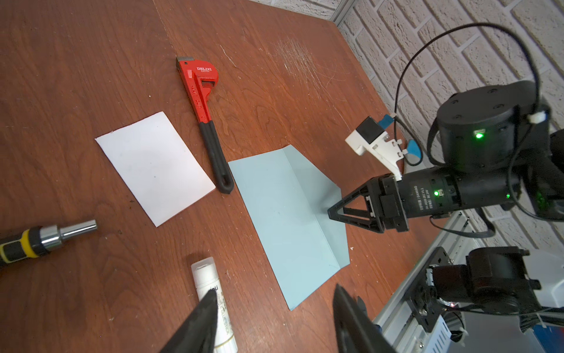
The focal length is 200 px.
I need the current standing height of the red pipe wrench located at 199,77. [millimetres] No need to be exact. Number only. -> 22
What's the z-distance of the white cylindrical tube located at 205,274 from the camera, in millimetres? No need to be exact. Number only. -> 222
